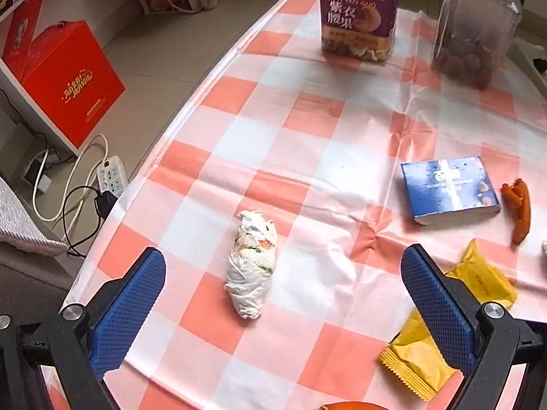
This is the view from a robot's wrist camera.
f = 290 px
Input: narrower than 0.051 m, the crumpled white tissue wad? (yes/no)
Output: yes
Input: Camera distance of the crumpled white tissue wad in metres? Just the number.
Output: 0.214
